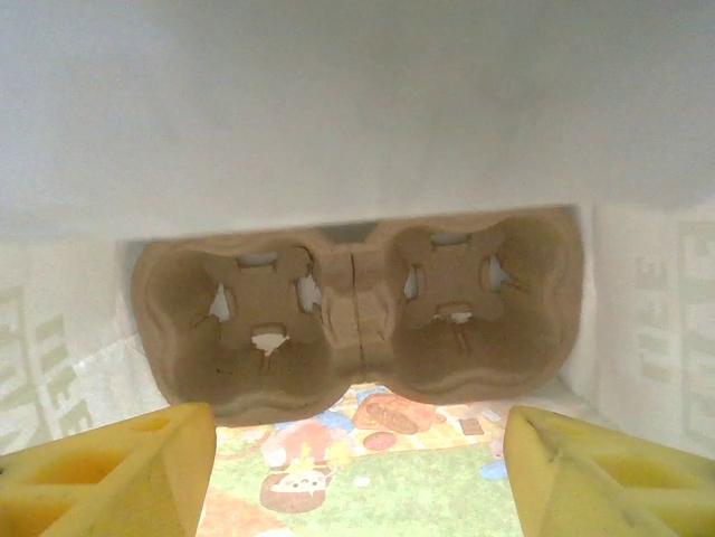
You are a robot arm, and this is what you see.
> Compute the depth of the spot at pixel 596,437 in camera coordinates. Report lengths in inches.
3 inches
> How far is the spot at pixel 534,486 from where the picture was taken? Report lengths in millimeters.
81 millimeters
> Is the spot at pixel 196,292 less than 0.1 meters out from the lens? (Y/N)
N
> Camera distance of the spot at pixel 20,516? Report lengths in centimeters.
6 centimeters
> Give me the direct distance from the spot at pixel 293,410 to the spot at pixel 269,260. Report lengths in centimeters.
8 centimeters
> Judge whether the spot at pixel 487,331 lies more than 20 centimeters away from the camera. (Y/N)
Y
